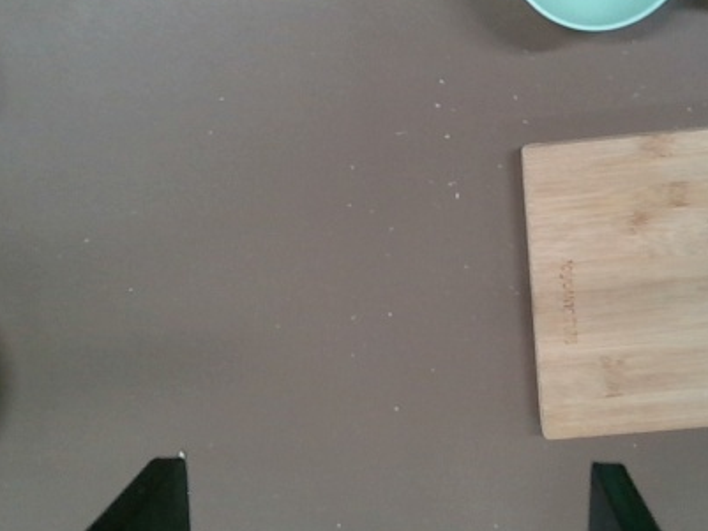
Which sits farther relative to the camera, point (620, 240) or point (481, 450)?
point (481, 450)

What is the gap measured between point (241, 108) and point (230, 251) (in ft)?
0.36

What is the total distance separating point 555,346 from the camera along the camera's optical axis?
514 millimetres

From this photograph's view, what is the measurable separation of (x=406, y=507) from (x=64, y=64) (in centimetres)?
44.2

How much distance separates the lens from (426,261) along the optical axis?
0.52 m

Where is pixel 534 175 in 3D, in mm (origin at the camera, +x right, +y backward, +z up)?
(129, -478, 65)

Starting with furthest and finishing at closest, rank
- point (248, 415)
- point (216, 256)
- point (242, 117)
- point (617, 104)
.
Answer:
point (248, 415) → point (216, 256) → point (242, 117) → point (617, 104)

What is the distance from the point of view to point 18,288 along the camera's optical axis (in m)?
0.58

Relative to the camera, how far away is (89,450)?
617 mm

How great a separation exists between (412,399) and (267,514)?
16.9 cm

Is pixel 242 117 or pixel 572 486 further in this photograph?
pixel 572 486

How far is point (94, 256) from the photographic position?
56.0 cm

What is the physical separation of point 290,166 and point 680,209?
28.8cm

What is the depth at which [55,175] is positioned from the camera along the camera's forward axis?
0.54 meters

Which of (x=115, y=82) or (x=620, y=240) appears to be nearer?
(x=620, y=240)

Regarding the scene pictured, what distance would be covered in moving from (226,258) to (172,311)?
6.5 centimetres

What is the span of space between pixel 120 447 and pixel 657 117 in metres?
0.51

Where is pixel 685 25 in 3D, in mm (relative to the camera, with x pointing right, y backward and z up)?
(230, -442, 167)

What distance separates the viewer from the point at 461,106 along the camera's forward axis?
483 mm

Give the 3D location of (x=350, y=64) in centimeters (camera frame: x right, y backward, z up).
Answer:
(-0.2, -48.5, 14.4)

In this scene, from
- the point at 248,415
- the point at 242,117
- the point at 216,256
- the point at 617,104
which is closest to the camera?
the point at 617,104

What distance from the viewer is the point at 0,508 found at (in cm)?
64.8

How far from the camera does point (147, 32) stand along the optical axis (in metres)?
0.50
